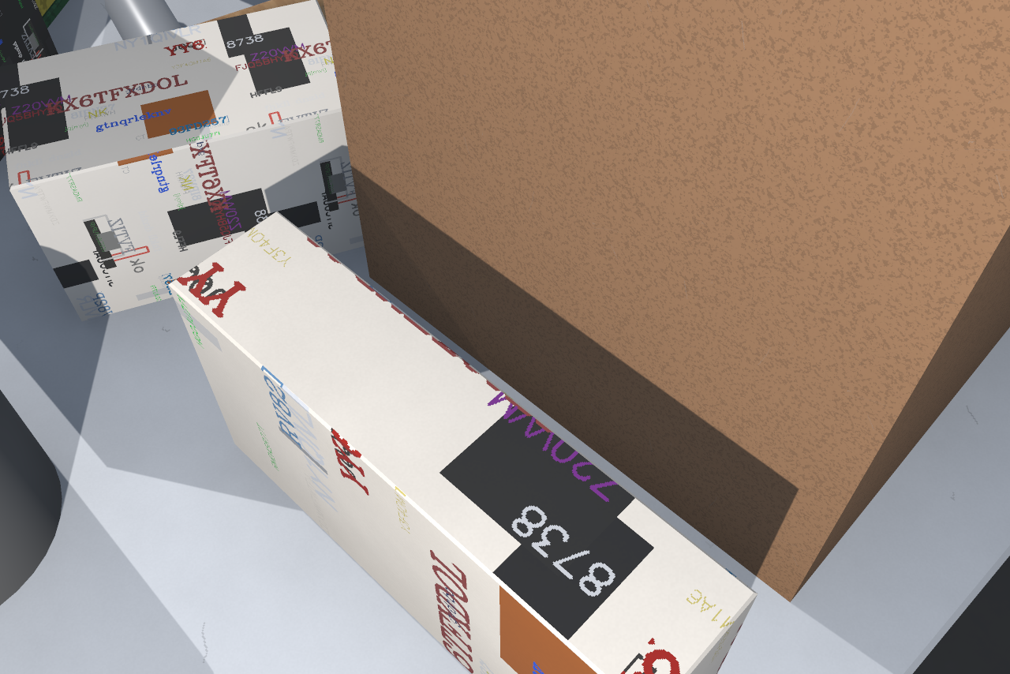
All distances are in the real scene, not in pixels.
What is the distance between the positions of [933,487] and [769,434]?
0.109 m

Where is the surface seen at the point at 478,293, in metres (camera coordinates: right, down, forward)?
(-0.009, -0.015, 0.351)

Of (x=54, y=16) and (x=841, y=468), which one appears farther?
(x=54, y=16)

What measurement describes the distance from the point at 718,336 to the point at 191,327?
6.02 inches

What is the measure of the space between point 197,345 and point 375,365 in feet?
0.230

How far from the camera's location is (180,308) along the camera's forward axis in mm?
298

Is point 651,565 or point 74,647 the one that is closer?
point 651,565

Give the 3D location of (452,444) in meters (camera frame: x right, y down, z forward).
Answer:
(-0.013, 0.027, 0.259)

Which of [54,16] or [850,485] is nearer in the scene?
[850,485]

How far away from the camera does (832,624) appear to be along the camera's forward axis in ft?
1.065

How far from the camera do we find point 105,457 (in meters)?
0.361

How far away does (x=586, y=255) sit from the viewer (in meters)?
0.289

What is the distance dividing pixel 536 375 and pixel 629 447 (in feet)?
0.137

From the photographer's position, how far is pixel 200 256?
1.283 ft

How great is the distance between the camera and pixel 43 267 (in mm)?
413

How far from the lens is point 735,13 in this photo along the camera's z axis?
7.88 inches

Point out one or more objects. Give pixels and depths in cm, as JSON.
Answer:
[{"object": "box", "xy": [177, 151], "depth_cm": 35.0}]

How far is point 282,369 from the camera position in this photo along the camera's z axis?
10.74 inches
